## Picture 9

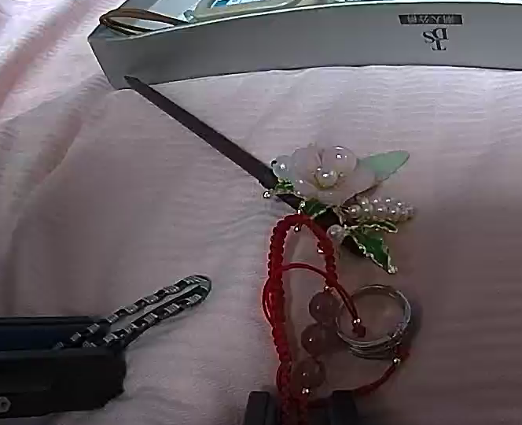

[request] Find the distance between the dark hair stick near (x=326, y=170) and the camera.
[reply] Around 0.144m.
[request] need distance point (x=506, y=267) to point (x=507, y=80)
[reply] Around 0.090m.
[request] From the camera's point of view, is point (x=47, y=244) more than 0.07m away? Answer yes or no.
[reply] Yes.
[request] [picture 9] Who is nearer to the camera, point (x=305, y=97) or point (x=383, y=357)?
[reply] Point (x=383, y=357).
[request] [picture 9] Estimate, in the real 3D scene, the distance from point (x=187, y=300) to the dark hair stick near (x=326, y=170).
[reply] Around 0.056m.
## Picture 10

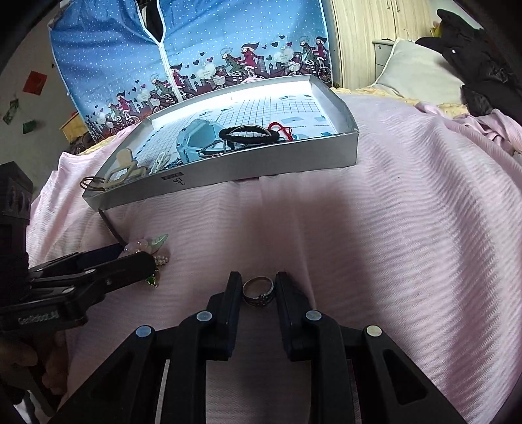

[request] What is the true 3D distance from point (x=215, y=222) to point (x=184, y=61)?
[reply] Around 0.966m.
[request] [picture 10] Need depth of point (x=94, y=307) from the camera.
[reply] Around 0.119m.
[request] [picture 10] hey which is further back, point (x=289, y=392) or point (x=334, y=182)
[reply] Point (x=334, y=182).
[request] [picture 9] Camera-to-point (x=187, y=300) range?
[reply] Around 0.128m.
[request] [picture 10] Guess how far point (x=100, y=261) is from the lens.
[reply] Around 0.137m.
